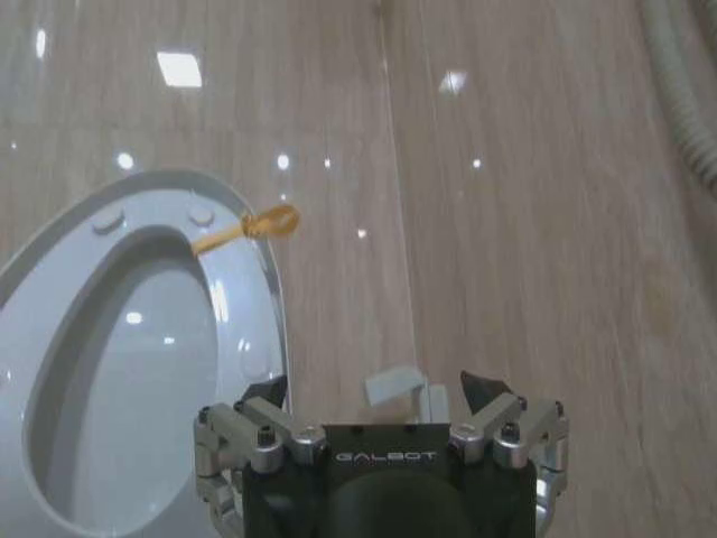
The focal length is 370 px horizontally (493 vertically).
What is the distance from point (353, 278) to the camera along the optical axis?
74.7cm

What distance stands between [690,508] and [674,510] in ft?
0.034

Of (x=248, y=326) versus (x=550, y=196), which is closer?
(x=550, y=196)

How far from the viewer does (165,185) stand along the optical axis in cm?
56.6

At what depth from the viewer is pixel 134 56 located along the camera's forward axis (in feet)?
2.587

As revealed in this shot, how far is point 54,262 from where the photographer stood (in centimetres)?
49.5

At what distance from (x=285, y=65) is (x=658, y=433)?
34.21 inches

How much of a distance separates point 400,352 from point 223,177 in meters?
0.457

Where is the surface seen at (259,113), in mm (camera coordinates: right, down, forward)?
(-230, -282, 812)

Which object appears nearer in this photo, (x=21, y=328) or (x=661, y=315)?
(x=661, y=315)

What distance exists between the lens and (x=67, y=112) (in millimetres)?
723

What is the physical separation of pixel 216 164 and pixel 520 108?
0.616 metres

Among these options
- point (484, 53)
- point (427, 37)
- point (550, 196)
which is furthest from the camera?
point (427, 37)

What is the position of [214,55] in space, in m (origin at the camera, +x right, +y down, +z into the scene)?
(-0.340, -0.392, 0.831)

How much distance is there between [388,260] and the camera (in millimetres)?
772

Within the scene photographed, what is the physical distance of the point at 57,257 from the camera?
0.499 meters

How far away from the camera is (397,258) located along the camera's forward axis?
0.775 metres

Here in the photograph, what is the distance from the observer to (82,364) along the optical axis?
1.592 feet

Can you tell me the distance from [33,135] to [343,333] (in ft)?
2.208

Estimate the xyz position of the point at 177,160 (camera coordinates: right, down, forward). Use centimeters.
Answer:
(-38.1, -18.6, 74.4)

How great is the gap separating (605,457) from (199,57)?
92.1 centimetres

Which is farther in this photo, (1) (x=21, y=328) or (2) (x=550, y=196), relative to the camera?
(1) (x=21, y=328)

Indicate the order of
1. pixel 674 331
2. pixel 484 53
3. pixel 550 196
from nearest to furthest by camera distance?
pixel 674 331 → pixel 550 196 → pixel 484 53
